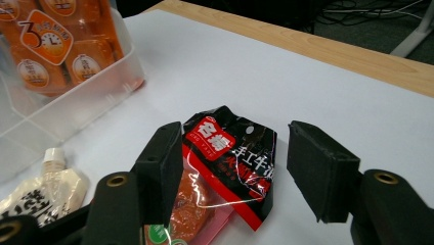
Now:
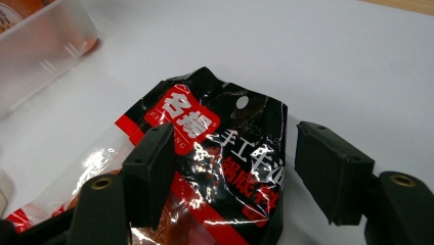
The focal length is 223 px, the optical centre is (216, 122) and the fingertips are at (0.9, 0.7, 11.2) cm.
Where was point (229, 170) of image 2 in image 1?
[241, 170]
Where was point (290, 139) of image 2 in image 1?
[278, 152]
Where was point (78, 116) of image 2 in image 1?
[132, 135]
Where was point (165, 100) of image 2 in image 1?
[199, 126]
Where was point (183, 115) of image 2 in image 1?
[211, 136]
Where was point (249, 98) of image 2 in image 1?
[254, 127]
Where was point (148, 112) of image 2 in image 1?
[188, 134]
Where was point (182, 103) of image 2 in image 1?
[211, 129]
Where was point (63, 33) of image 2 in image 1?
[124, 76]
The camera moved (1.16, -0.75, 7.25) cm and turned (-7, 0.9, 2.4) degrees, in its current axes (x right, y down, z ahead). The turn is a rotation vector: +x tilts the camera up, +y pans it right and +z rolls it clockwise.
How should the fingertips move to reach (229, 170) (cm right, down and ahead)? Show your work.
Match in image 1: (241, 170)
Lens distortion: small
With the camera's turn undone = (241, 170) rotated by (7, -0.9, -2.4) degrees = (238, 141)
Disparity in y = 141 - 170 = -29 px
Pixels from centre = 141 - 122 = 19 px
Depth = (focal length * move down - pixels from centre * move ahead) / disparity = (223 * (-0.75) - 19 * 7.25) / (-29) = (-167.25 - 137.75) / (-29) = -305 / (-29) = 10.5 cm
Right of the camera = (x - centre x) * depth / focal length = (229 - 216) * 10.5 / 223 = 0.6 cm
Down from the camera = (y - centre y) * depth / focal length = (170 - 122) * 10.5 / 223 = 2.3 cm
From the fingertips = (right, down, depth) - fingertips = (0.6, 2.3, 10.5) - (0.9, 0.7, 11.2) = (-0.3, 1.6, -0.7) cm
Would the fingertips close on that exact spot? maybe
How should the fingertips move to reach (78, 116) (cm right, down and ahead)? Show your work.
Match in image 1: (132, 135)
Lens distortion: small
With the camera's turn undone = (132, 135) rotated by (7, -0.9, -2.4) degrees = (128, 111)
Disparity in x = 128 - 78 = 50 px
Pixels from centre = 128 - 216 = -88 px
Depth = (focal length * move right - pixels from centre * move ahead) / disparity = (223 * 1.16 - (-88) * 7.25) / 50 = (258.68 - (-638)) / 50 = 896.68 / 50 = 17.9 cm
Right of the camera = (x - centre x) * depth / focal length = (78 - 216) * 17.9 / 223 = -11.1 cm
Down from the camera = (y - centre y) * depth / focal length = (116 - 122) * 17.9 / 223 = -0.5 cm
From the fingertips = (right, down, depth) - fingertips = (-11.1, -0.5, 17.9) - (0.9, 0.7, 11.2) = (-12.0, -1.2, 6.7) cm
Would the fingertips close on that exact spot? no
